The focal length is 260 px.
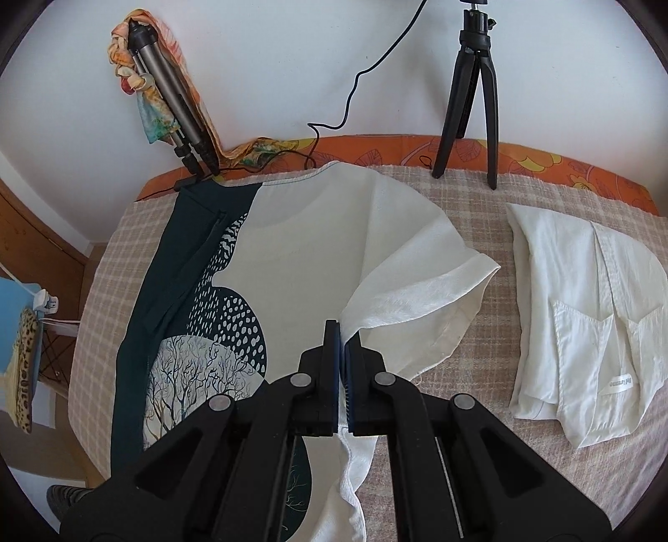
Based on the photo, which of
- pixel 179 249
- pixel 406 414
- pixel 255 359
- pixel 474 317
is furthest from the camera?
pixel 179 249

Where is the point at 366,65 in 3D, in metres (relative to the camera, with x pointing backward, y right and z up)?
(-0.251, 0.038, 0.249)

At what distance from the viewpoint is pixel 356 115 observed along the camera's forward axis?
0.327 metres

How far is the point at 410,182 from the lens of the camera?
283 millimetres

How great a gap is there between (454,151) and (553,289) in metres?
0.232

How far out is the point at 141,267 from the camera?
13.23 inches

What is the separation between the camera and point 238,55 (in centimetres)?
24.4

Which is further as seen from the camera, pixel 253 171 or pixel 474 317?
pixel 253 171

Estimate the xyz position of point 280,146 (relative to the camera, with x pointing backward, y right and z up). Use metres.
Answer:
(-0.373, -0.088, 0.186)

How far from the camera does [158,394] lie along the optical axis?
22.2cm

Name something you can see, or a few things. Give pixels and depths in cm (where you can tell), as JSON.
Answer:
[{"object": "folded white shirt", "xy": [585, 317]}, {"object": "checked table cover", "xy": [493, 334], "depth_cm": 18.8}, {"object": "scarf", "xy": [154, 114], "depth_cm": 26.7}, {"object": "black tripod", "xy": [472, 92]}, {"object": "white sleeve", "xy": [426, 288]}]

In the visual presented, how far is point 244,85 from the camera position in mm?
293

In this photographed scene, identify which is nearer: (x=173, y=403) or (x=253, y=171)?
(x=173, y=403)

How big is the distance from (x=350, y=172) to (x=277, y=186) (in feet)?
0.332

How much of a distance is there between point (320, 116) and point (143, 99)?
275mm

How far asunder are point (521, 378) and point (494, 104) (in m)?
0.259

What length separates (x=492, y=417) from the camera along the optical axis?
5.5cm

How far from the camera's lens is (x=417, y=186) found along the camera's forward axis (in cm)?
27.8
